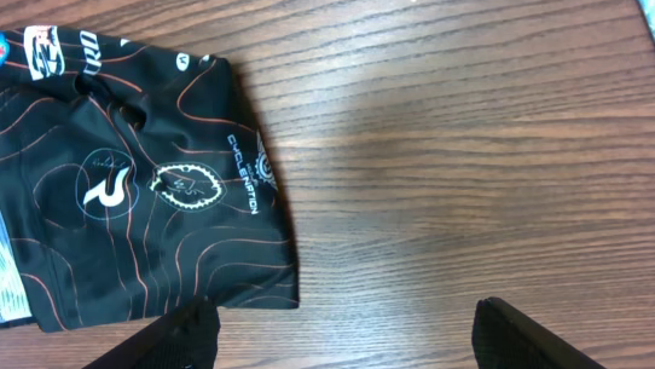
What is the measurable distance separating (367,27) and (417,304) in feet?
0.620

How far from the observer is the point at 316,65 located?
244 mm

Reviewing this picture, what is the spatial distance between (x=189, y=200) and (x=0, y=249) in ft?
0.411

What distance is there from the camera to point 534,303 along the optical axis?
266 millimetres

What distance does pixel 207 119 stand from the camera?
0.236 meters

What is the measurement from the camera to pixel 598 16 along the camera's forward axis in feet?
0.714

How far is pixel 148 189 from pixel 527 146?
236 mm

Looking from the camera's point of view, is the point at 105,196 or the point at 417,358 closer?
the point at 105,196

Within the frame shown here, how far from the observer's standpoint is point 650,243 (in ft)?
0.809

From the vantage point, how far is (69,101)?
0.239 m

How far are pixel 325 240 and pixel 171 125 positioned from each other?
0.403 feet

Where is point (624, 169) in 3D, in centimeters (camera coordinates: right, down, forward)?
(18.7, -0.9, 23.7)

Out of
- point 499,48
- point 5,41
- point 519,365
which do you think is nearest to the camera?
point 519,365

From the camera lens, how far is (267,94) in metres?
0.252

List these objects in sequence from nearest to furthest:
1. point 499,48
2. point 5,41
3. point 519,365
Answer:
point 519,365 → point 499,48 → point 5,41

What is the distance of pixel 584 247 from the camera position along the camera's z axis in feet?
0.828

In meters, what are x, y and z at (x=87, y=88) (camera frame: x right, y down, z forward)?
(-0.144, -0.058, 0.239)

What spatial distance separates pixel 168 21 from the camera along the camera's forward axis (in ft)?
0.813

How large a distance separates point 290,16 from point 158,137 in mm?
108

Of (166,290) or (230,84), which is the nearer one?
(230,84)

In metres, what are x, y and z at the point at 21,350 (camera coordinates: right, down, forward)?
(-0.245, 0.132, 0.326)

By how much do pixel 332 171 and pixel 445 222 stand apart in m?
0.082

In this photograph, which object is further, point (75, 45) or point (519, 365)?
point (75, 45)
